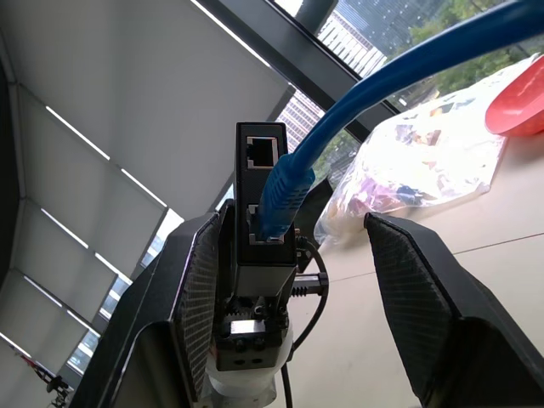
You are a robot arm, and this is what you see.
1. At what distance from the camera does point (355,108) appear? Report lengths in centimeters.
Roughly 6.4 cm from the viewpoint.
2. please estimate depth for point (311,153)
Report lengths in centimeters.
It's about 7.4 cm away.
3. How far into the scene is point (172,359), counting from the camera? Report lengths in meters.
Roughly 0.061 m from the viewpoint.
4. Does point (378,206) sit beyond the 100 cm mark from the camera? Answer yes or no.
no
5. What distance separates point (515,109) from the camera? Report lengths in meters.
0.435 m or so.
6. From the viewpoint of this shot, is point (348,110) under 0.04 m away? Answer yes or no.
no
